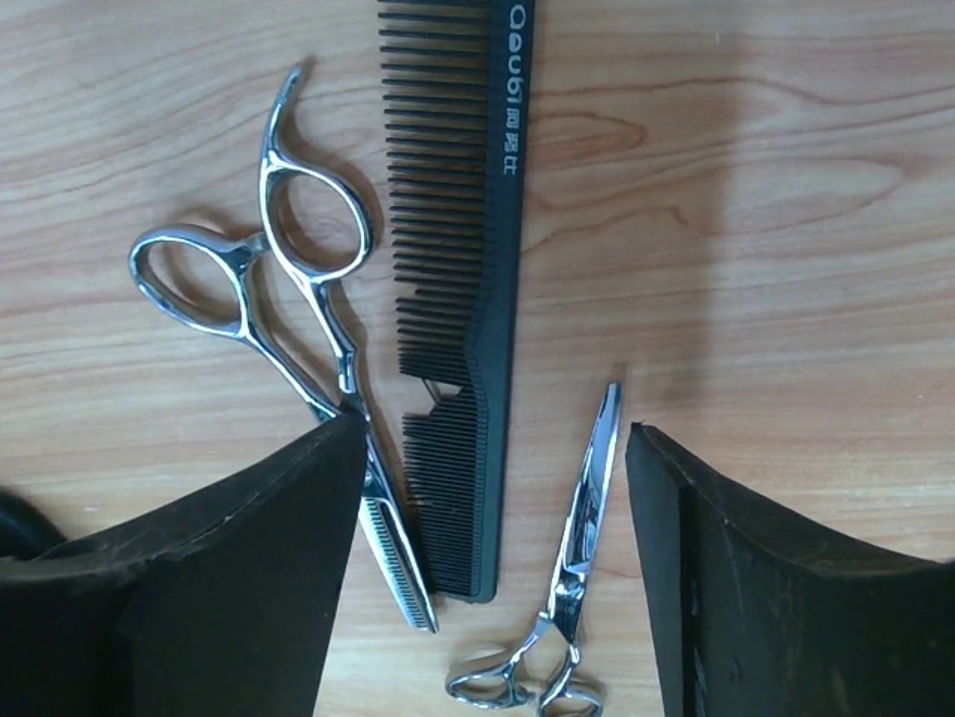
I need to move sideways to line up with the straight black comb at pixel column 457, row 48, and the move is 0.6 cm left.
The z-distance from the camera to the straight black comb at pixel column 457, row 48 is 12.0 cm.
